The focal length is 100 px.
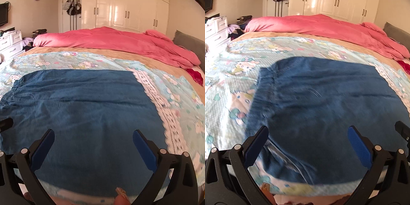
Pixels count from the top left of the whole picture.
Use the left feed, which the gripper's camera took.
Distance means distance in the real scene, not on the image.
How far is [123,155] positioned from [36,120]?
18.8 centimetres

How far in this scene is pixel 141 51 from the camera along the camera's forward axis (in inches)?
26.35

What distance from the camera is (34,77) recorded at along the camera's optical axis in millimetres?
270

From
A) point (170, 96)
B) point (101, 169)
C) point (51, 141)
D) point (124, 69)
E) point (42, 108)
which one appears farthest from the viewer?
point (124, 69)

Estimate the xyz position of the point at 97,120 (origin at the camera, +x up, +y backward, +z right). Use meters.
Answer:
(-0.036, -0.193, -0.009)

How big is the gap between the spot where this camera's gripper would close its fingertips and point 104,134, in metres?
0.050

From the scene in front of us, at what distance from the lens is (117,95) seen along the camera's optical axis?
10.03 inches

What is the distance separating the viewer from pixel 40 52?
1.838ft

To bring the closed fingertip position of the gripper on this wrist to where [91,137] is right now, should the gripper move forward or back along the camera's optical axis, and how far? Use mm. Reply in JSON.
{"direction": "forward", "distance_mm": 37}

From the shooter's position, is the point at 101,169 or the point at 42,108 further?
the point at 42,108

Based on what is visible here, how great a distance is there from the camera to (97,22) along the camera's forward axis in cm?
189.6

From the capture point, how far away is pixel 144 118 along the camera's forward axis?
0.206 m

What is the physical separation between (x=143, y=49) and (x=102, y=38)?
0.344 metres

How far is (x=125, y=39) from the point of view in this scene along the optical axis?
2.101 ft

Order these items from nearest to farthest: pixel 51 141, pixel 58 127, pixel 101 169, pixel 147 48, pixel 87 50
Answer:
pixel 51 141, pixel 101 169, pixel 58 127, pixel 87 50, pixel 147 48

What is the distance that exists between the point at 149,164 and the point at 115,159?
0.285 ft

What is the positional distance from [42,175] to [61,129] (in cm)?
9.8

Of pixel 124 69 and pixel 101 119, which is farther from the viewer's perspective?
pixel 124 69

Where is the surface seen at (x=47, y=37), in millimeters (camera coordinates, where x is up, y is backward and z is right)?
(576, -608, -464)

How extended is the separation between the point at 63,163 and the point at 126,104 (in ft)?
0.618

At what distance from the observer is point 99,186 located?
0.108 meters

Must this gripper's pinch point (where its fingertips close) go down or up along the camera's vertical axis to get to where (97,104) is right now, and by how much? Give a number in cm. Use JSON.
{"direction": "up", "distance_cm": 3.3}

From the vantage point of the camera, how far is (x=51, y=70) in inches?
11.91

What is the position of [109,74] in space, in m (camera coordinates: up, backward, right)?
(0.098, -0.334, 0.025)

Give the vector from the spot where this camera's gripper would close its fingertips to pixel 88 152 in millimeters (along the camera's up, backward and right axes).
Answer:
(-45, -17, -11)

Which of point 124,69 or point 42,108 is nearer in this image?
point 42,108

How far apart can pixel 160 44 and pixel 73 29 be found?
295.2 cm
